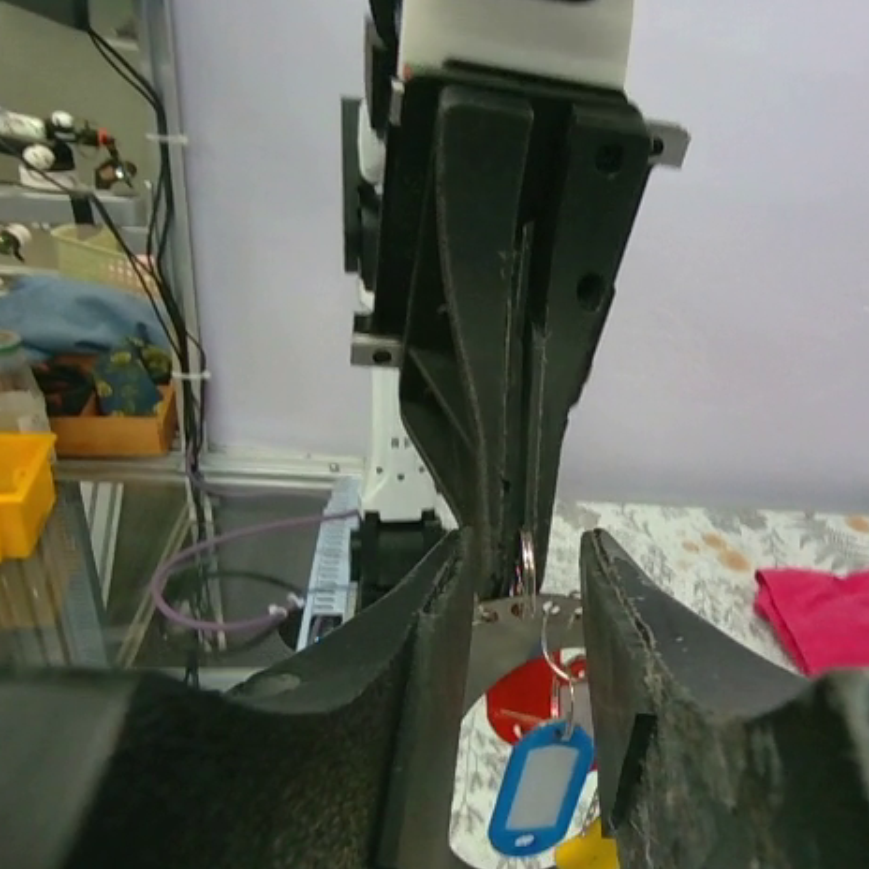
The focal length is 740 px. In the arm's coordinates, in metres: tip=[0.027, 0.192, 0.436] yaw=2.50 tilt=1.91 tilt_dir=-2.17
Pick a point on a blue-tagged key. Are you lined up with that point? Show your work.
Blue-tagged key: at (553, 755)
Where the gripper would land if lowered vertically: (508, 675)
Offset right in the image: about 0.014 m
Offset up in the image: about -0.003 m
Image right, in the arm's axes = (cos(yaw), sin(yaw)) = (cos(2.50), sin(2.50)) = (-0.801, 0.598)
Image up, in the arm's axes = (-sin(yaw), cos(yaw)) = (-0.598, -0.801)
Move = offset right * image right + offset up * image up = 0.014 * (-0.801, 0.598) + (-0.003) * (-0.598, -0.801) = (-0.009, 0.011) m
Goal = tip + move = (0.027, 0.192) + (-0.009, 0.011) = (0.018, 0.203) m
Length of the move = sqrt((-0.009)^2 + 0.011^2) = 0.014 m
Lined up (within 0.02 m)? 0.014 < 0.02, so yes
